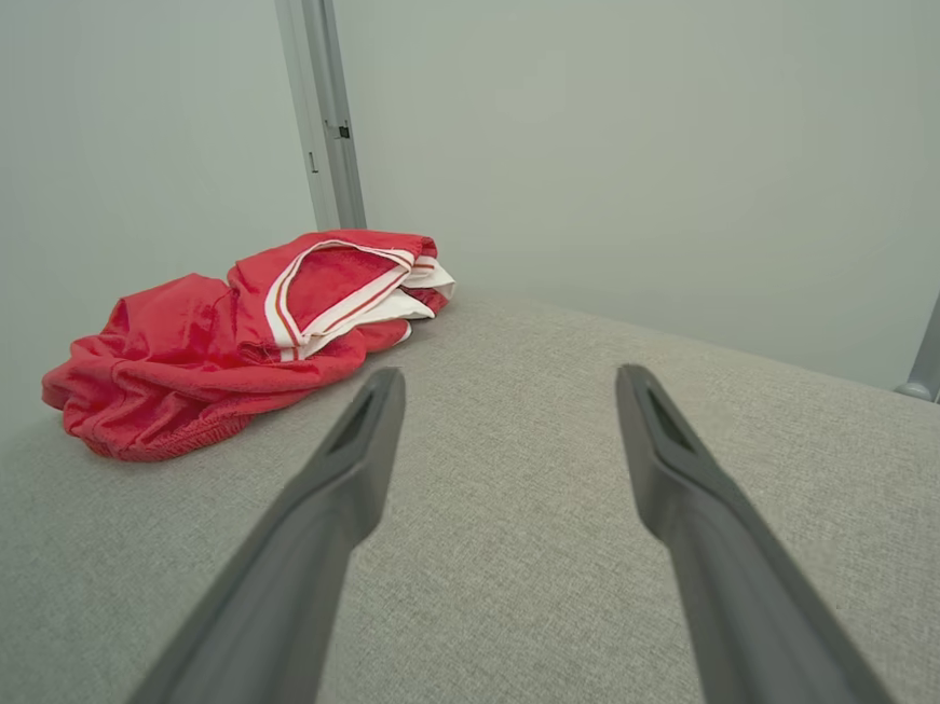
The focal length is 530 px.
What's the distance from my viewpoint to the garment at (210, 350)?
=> 39.0 cm
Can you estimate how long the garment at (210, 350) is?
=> 31.8 cm
